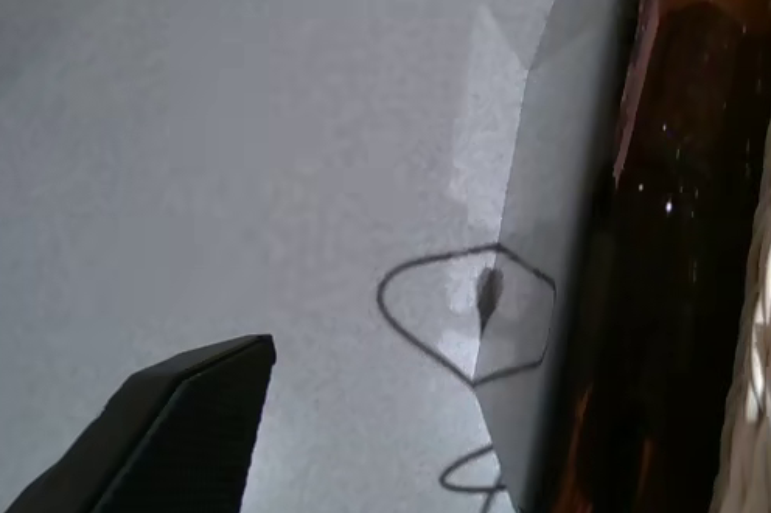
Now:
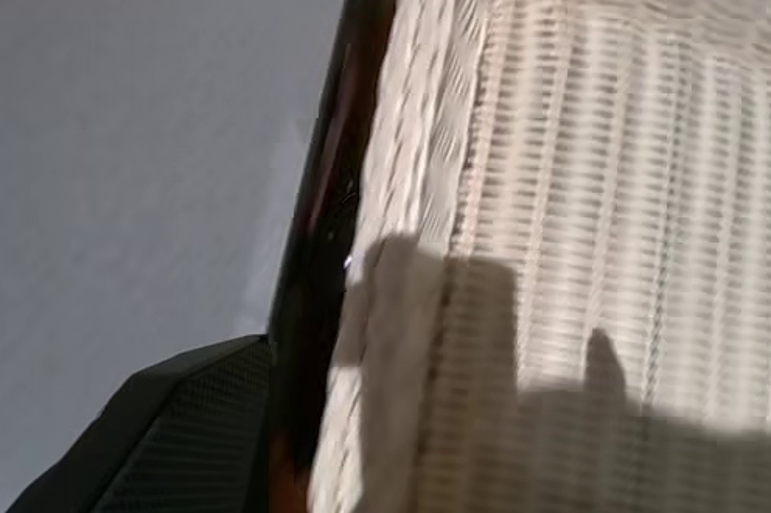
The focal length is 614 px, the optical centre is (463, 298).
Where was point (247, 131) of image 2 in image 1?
[442, 23]
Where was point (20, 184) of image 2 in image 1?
[227, 97]
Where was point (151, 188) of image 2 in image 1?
[348, 93]
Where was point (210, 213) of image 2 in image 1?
[408, 115]
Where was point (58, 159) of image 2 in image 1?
[258, 69]
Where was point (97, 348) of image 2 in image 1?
[306, 258]
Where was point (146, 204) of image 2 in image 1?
[344, 109]
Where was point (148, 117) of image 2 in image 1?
[341, 17]
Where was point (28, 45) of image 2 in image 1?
out of view
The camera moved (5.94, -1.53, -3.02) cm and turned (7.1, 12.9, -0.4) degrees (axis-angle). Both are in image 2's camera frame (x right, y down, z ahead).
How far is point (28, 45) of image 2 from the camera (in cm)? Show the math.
In image 1: out of view, so can't triangulate
Estimated depth ≈ 53.1 cm
